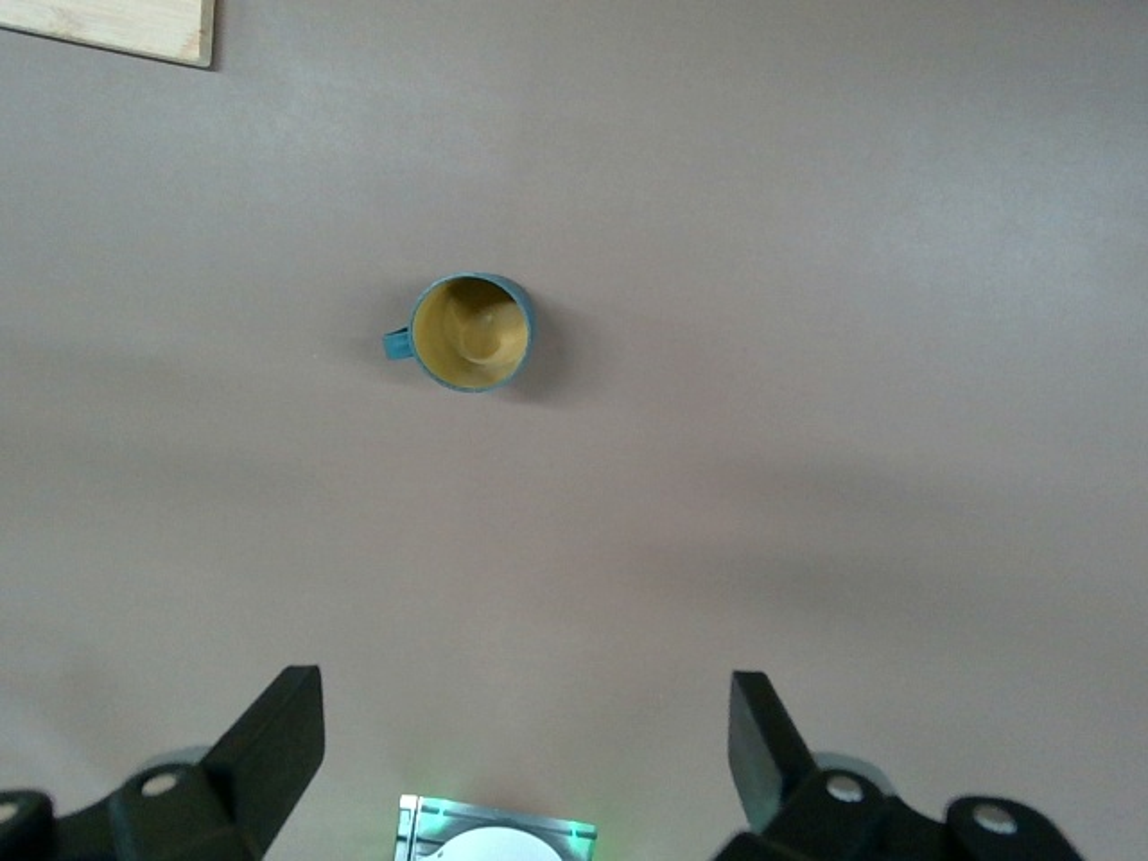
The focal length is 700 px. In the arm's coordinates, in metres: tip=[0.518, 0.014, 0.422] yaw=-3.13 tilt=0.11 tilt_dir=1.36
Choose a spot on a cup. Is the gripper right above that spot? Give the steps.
Cup: pixel (469, 332)
Where the gripper would land: (572, 393)
Gap right in the picture ≈ -0.083 m
Gap up in the picture ≈ 0.051 m
Picture right, in the arm's axes = (cos(yaw), sin(yaw)) = (cos(-3.13), sin(-3.13)) = (-1.000, -0.012)
Picture up, in the arm's axes = (-sin(yaw), cos(yaw)) = (0.012, -1.000)
Move = gap right × picture right + gap up × picture up = -0.083 × (-1.000, -0.012) + 0.051 × (0.012, -1.000) = (0.084, -0.050) m
New position = tip + move = (0.518, 0.014) + (0.084, -0.050) = (0.602, -0.036) m
Distance to move = √(0.084² + (-0.050)²) = 0.098 m
Lined up (within 0.02 m)? 0.098 ≥ 0.02, so no
